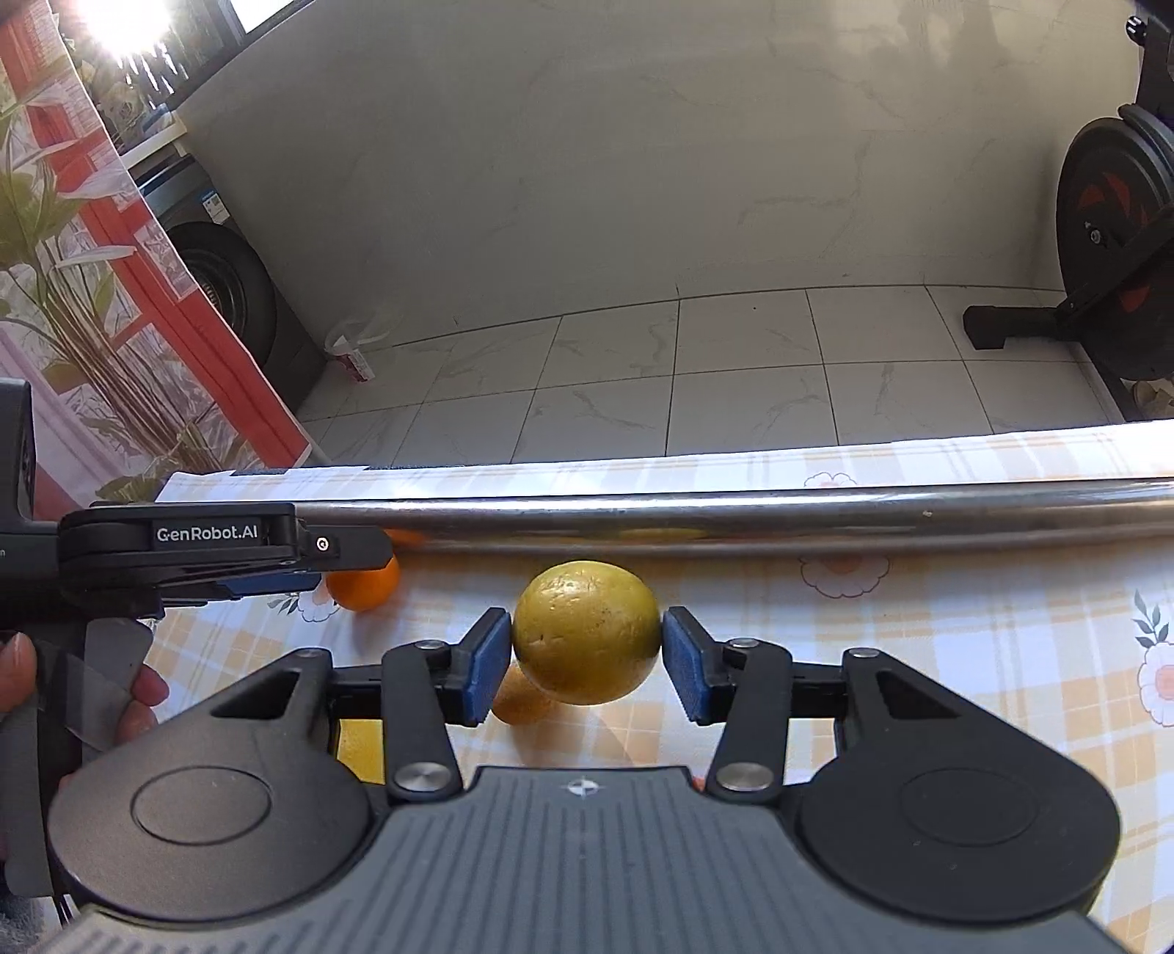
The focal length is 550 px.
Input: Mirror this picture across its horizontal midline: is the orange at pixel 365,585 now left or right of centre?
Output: Left
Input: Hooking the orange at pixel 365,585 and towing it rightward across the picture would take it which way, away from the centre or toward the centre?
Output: Toward the centre
